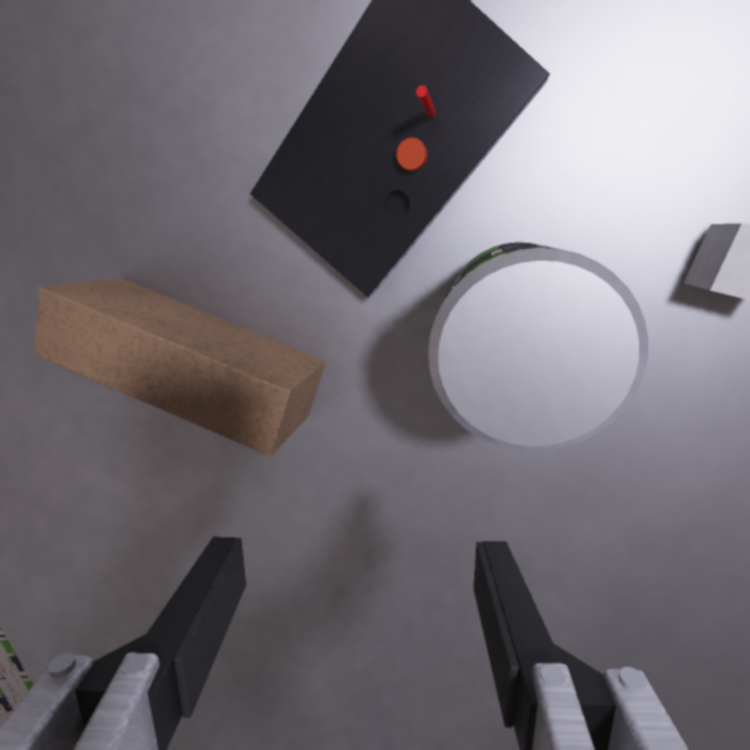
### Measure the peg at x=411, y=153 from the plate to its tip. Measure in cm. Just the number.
0.7

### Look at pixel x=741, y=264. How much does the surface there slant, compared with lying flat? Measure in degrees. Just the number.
0

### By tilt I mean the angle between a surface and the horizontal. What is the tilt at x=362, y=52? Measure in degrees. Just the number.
0

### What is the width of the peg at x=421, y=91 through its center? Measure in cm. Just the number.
0.4

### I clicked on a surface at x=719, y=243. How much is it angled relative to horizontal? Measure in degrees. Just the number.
90

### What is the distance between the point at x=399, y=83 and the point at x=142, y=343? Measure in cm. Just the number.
18.8

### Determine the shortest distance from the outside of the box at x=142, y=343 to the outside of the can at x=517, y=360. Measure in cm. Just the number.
8.1

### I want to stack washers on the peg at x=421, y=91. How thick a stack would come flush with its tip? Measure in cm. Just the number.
3.9

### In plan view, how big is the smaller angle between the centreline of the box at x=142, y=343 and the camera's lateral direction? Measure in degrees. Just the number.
19

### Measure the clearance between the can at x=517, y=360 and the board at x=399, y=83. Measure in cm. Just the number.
2.9

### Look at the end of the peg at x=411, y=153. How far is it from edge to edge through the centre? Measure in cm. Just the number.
1.4

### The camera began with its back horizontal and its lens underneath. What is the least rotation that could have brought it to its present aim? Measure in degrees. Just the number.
21

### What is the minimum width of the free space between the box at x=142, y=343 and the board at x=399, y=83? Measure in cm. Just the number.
5.3

